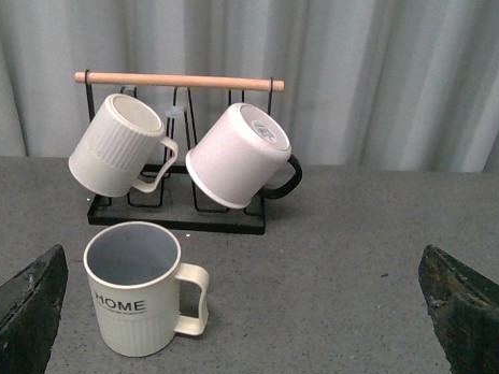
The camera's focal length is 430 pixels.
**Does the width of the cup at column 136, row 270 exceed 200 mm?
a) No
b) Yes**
a

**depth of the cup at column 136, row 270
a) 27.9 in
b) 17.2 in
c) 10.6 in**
b

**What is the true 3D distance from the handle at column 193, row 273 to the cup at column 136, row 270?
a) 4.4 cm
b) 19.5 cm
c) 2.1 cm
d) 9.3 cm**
d

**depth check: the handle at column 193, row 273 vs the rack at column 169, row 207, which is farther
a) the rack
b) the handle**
a

